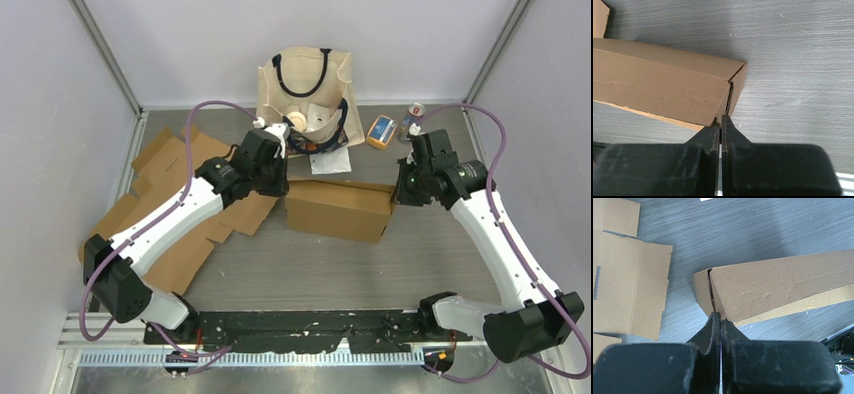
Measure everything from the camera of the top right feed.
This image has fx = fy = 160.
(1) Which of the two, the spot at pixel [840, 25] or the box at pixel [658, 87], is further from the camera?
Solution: The spot at pixel [840, 25].
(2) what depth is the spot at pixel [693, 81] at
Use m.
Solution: ~0.147 m.
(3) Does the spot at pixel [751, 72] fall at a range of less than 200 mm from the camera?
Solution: Nope.
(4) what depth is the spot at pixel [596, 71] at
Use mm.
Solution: ~155 mm.
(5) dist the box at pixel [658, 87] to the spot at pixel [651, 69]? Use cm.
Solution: ~2.9 cm.
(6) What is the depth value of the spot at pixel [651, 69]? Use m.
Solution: ~0.158 m.
